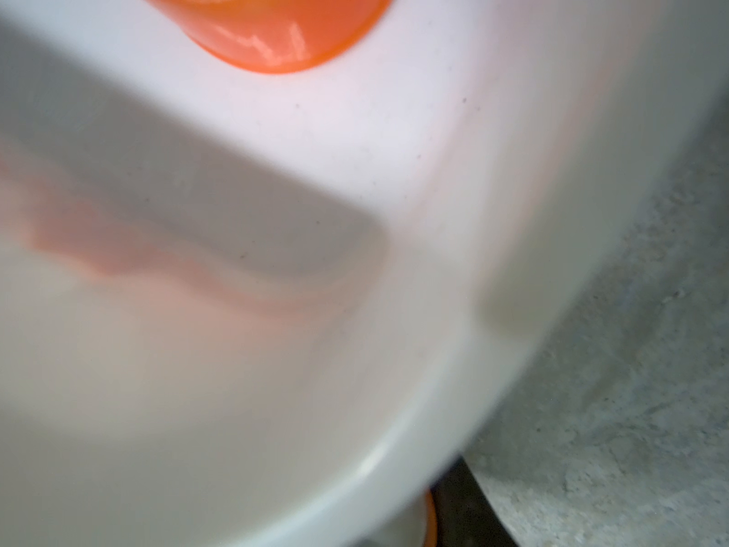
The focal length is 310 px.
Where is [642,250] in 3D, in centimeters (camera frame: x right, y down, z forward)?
(7.3, -0.6, 7.8)

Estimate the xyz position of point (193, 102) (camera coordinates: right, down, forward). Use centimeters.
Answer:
(-4.2, -4.0, 7.8)

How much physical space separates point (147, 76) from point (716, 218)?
0.147 meters

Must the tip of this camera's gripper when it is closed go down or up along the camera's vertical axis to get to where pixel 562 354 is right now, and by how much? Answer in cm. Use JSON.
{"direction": "up", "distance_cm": 2.8}

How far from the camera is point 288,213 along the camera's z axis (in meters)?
0.081

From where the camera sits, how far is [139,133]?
0.265 ft

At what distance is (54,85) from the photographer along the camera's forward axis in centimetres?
8.1

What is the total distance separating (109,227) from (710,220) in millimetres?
156

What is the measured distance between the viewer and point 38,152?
0.275 ft

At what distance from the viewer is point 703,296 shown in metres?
0.079

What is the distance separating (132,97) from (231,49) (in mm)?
31

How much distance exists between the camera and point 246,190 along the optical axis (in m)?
0.081

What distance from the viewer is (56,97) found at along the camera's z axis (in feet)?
0.268

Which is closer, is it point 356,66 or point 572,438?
point 356,66

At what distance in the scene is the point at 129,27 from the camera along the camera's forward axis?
0.247 feet

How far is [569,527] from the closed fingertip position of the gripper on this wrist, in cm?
6.9

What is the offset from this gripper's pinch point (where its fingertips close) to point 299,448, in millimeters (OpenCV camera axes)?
(-20, -9, -19)

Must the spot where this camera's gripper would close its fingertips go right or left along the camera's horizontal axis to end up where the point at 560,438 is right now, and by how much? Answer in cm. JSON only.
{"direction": "right", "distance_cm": 5.6}

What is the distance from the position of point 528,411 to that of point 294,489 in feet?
0.226

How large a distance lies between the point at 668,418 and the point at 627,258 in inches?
1.87

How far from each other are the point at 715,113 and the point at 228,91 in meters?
0.117

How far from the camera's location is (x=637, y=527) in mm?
95

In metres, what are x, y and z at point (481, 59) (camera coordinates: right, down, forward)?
(0.026, -0.044, 0.067)

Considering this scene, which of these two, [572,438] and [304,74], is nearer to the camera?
[304,74]
